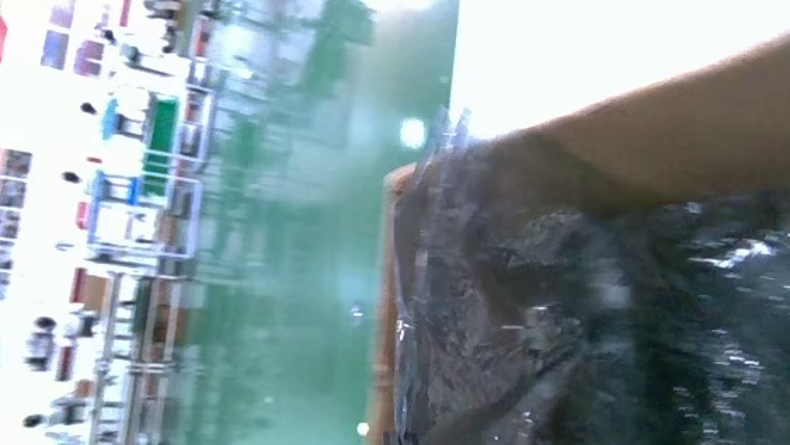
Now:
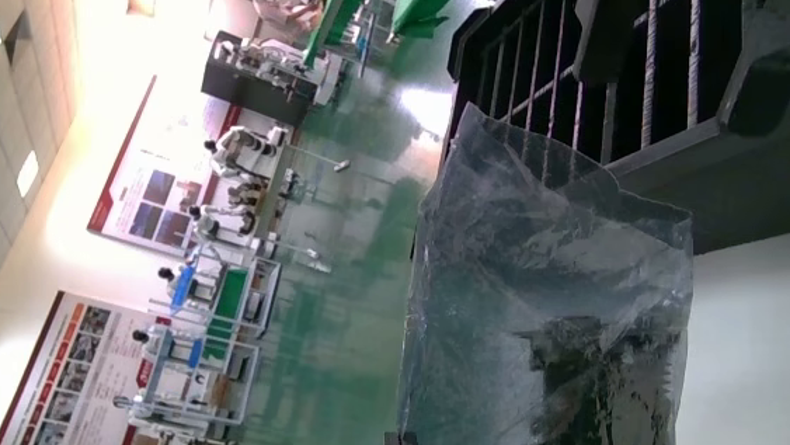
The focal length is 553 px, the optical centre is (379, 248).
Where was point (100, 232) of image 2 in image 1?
[3, 64]
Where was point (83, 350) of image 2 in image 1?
[10, 196]
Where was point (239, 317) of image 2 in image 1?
[175, 151]
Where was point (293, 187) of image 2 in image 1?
[219, 3]
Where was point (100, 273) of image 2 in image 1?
[12, 110]
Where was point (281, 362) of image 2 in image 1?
[226, 196]
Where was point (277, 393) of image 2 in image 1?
[224, 227]
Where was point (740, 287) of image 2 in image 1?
out of view
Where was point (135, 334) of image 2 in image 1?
[64, 176]
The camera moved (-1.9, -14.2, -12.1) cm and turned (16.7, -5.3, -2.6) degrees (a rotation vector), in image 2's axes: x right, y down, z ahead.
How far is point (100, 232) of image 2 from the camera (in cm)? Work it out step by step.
Same point in image 1: (3, 64)
Lens distortion: small
Without the rotation = (3, 64) rotated by (-16.7, 5.3, 2.6) degrees = (95, 223)
Parallax in y = 223 - 232 = -9 px, too small to triangulate
Depth by eye ≈ 674.9 cm
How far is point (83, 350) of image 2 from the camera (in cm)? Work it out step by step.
Same point in image 1: (10, 196)
Lens distortion: small
Without the rotation = (10, 196) rotated by (-16.7, 5.3, 2.6) degrees = (75, 342)
Parallax in x = 75 - 83 = -8 px, too small to triangulate
Depth by eye ≈ 646.7 cm
